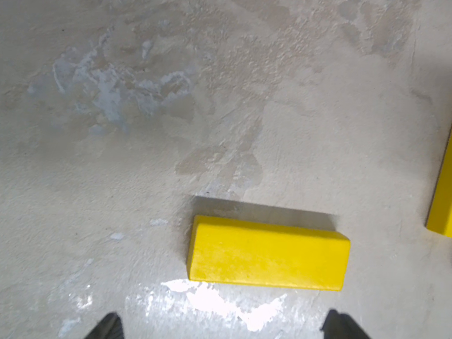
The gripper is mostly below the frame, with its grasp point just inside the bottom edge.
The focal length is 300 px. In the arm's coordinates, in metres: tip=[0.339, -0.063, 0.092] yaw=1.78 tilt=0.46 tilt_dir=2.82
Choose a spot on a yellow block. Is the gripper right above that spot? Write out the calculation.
Yellow block: pixel (251, 253)
Where the gripper would land: (205, 254)
Offset right in the image: about 0.025 m
Offset up in the image: about -0.001 m
Image right, in the arm's axes = (cos(yaw), sin(yaw)) = (cos(1.78), sin(1.78)) = (-0.208, 0.978)
Image up, in the arm's axes = (-sin(yaw), cos(yaw)) = (-0.978, -0.208)
Move = offset right * image right + offset up * image up = 0.025 * (-0.208, 0.978) + (-0.001) * (-0.978, -0.208) = (-0.004, 0.025) m
Target = tip + move = (0.339, -0.063) + (-0.004, 0.025) = (0.335, -0.038) m
Length of the move = sqrt((-0.004)^2 + 0.025^2) = 0.025 m
Lined up (within 0.02 m)? 0.025 >= 0.02, so no
